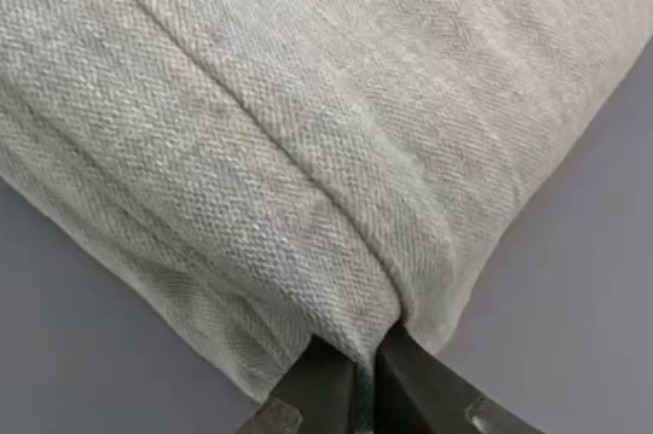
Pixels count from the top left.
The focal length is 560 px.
Along the viewing direction, how far away is the cloth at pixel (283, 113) (inches)? Answer: Relative to the camera, the cloth sits at a depth of 4.0 inches.
What planar nudge makes the fingers point straight at the cloth (inches)? Answer: To aim the arm at the cloth, jog it 0.6 inches to the left and 1.8 inches up.
